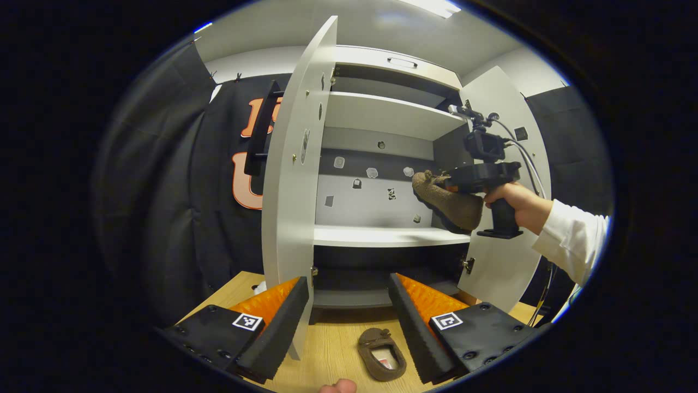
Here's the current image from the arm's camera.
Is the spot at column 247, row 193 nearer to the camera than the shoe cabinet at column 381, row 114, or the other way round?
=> The shoe cabinet at column 381, row 114.
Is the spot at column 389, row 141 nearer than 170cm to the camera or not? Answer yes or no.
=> Yes.
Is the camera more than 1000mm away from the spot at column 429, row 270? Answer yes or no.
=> No.
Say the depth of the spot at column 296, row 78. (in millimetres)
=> 144mm.
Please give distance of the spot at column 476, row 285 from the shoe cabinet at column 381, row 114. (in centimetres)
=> 71.9cm.
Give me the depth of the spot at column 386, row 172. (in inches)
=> 29.9in.
